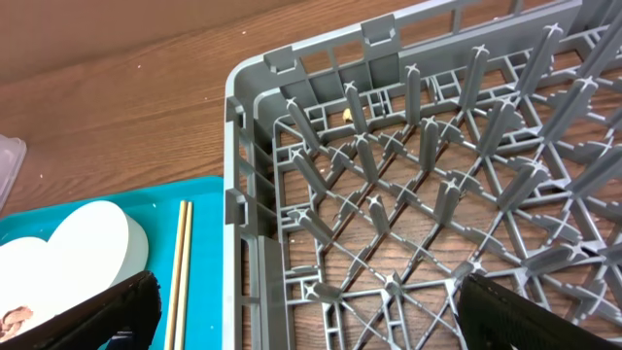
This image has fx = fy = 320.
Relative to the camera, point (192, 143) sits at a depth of 0.42 meters.
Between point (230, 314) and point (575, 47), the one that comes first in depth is point (230, 314).
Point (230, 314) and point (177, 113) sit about 0.34 meters from each other.
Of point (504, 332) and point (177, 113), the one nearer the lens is point (504, 332).
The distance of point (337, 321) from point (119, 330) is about 0.22 meters.
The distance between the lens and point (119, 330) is 0.08 meters.
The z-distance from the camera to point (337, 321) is 0.27 meters.
